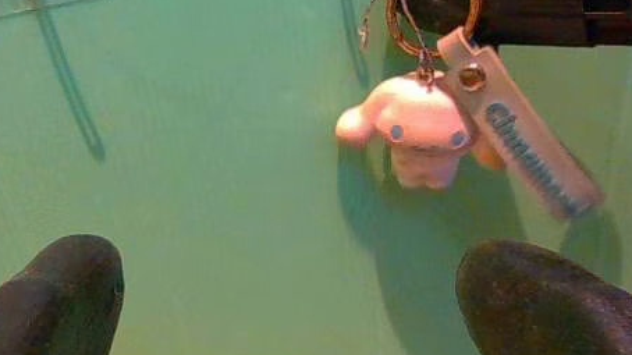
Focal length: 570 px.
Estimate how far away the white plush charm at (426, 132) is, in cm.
19.2
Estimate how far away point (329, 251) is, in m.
0.225
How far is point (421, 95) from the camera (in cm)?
17.7
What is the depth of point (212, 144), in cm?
18.8
